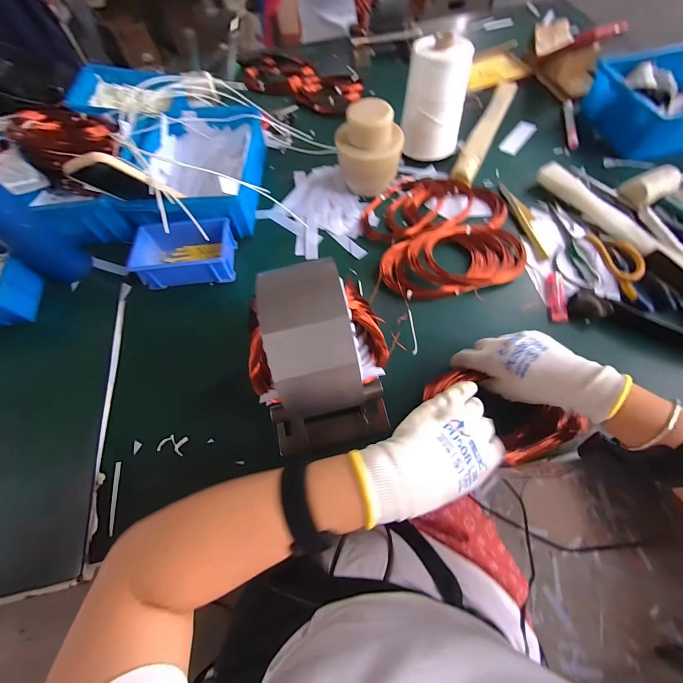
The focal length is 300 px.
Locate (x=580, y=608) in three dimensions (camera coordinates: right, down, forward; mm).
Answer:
(712, 795, 902)

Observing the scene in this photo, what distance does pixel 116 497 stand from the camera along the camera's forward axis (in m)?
0.366

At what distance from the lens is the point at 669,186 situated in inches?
19.77

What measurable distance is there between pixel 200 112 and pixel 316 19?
2.356 ft

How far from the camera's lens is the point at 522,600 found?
0.410 metres

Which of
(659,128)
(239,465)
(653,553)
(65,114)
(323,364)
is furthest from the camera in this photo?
(653,553)

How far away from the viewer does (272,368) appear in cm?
24.4

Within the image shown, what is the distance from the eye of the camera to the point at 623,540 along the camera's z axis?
97.6 cm

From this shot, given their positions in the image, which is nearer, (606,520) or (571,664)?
(571,664)

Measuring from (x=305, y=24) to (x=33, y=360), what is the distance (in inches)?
49.73

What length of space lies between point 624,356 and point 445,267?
0.904 feet

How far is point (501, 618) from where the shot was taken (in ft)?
1.218

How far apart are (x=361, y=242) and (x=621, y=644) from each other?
4.456 feet

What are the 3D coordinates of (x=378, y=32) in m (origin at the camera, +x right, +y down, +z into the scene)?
(0.098, -0.815, 0.799)

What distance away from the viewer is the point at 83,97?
0.629 meters

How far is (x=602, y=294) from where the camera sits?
435mm

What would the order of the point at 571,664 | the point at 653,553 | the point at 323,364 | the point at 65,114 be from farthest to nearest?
the point at 653,553, the point at 571,664, the point at 65,114, the point at 323,364

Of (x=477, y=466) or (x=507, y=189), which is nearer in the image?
(x=477, y=466)

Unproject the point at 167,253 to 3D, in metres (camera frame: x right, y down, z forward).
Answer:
(-0.309, -0.157, 0.539)

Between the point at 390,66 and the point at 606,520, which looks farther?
the point at 606,520

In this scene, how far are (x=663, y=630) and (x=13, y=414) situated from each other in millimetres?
1697

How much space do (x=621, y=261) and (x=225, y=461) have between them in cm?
65.0

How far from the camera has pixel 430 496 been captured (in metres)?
0.242
